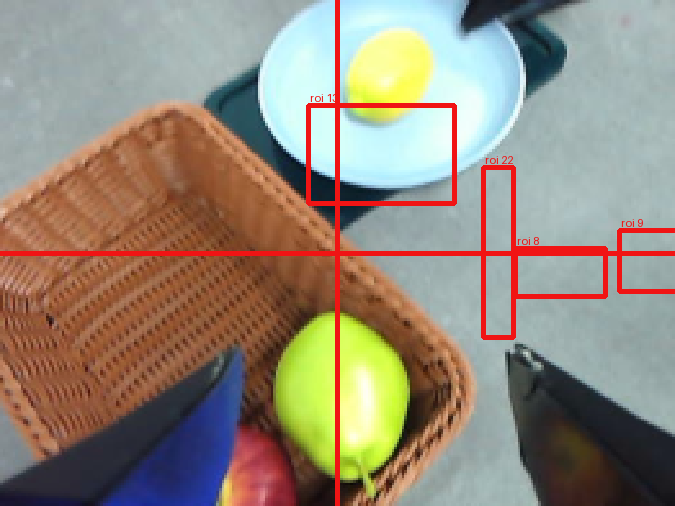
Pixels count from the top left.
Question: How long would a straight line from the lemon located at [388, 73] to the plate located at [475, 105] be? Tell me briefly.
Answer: Approximately 8 cm.

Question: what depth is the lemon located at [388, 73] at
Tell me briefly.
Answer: It's 44 cm away.

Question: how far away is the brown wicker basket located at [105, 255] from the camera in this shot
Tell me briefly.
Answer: 43 cm, roughly.

